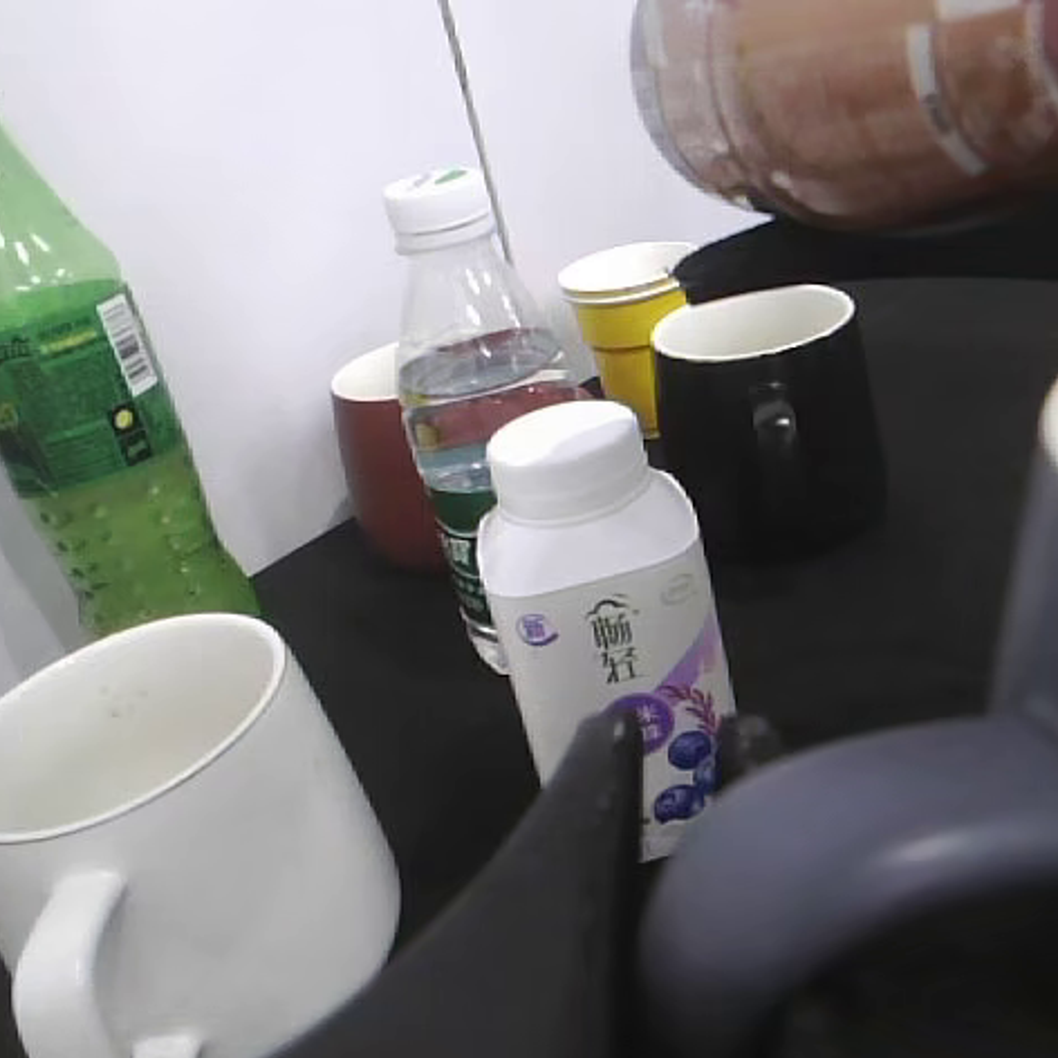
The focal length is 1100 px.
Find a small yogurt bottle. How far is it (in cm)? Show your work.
Position in the image: (595, 606)
Endpoints: (507, 657), (714, 605)
Size in the image = √((714 - 507)² + (657 - 605)²) = 213 px
Actual size ≈ 5.2 cm
Distance = focal length × actual size / size in the image = 1100 × 5.2 / 213 = 26.9 cm
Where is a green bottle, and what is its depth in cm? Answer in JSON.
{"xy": [57, 379], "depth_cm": 35.2}
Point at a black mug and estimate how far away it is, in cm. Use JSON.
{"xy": [760, 418], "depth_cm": 38.8}
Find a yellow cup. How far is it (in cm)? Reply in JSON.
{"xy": [624, 303], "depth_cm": 50.6}
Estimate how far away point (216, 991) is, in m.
0.236
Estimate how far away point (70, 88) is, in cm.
41.0
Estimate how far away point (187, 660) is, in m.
0.285
